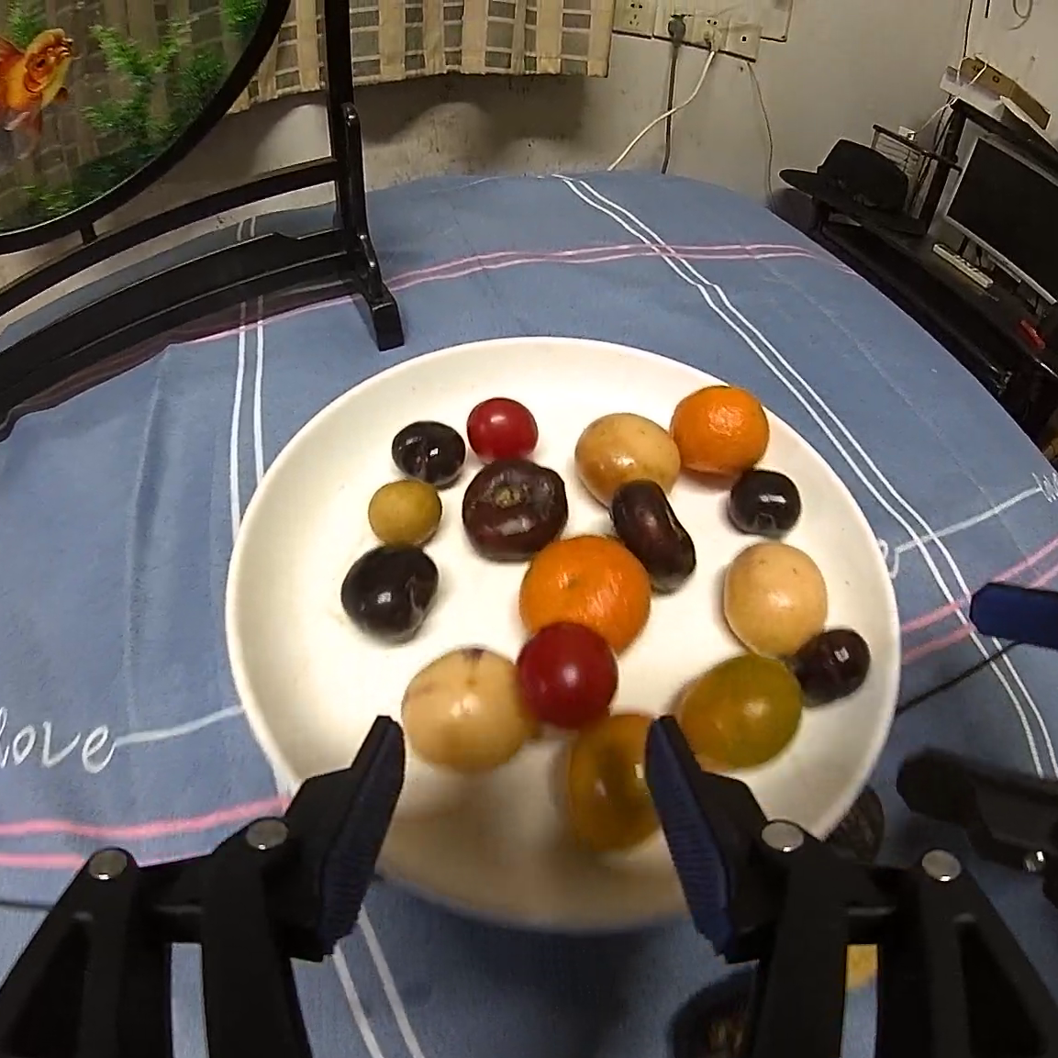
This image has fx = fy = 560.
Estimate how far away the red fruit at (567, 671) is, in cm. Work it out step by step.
Physical size ≈ 3.0 cm
Edge pixels: (567, 622), (567, 728)
Size in the image = 728 - 622 = 106 px
Depth = focal length × physical size / size in the image = 560 × 3.0 / 106 = 15.8 cm
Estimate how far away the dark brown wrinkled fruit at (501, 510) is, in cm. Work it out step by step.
Physical size ≈ 4.0 cm
Edge pixels: (462, 510), (567, 510)
Size in the image = 567 - 462 = 105 px
Depth = focal length × physical size / size in the image = 560 × 4.0 / 105 = 21.3 cm
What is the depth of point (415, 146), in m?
0.756
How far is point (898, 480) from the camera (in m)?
0.261
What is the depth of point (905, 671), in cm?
20.5
